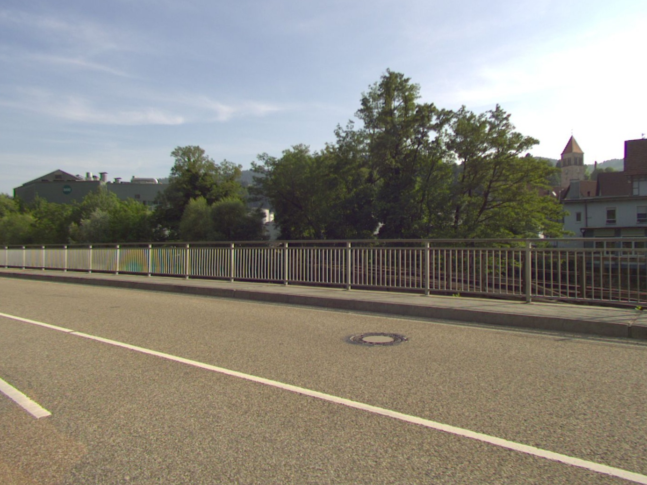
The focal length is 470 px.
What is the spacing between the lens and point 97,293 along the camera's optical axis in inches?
549

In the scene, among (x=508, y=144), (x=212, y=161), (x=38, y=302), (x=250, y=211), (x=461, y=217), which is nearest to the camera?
(x=38, y=302)

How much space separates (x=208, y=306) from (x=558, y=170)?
109 ft

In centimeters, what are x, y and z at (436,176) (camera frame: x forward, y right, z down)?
(4268, 1043, -592)

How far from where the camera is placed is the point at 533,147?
38911mm

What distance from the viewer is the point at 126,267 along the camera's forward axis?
17.9m

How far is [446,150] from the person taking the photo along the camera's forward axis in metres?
39.4

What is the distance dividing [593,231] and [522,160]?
15801 millimetres

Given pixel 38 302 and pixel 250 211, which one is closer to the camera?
pixel 38 302

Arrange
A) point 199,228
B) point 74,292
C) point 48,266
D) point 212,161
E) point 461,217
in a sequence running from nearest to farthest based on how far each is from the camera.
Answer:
1. point 74,292
2. point 48,266
3. point 461,217
4. point 199,228
5. point 212,161

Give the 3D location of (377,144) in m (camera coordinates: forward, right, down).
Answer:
(47.86, 5.61, -9.89)

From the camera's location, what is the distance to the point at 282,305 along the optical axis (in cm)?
1064

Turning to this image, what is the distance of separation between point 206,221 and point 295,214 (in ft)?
33.1

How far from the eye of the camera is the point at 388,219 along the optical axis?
44.6 metres

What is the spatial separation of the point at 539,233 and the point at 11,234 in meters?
80.8

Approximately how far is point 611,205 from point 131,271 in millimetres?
54676

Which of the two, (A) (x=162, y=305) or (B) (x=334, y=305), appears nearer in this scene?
(B) (x=334, y=305)

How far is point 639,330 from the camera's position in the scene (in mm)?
6353

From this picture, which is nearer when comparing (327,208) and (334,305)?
(334,305)

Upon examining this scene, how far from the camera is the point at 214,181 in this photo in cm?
6563

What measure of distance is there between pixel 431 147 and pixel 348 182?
27.8 ft

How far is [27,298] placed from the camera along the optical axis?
13.1 meters

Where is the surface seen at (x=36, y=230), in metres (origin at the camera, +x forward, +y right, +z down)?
(79.62, -48.25, -2.09)
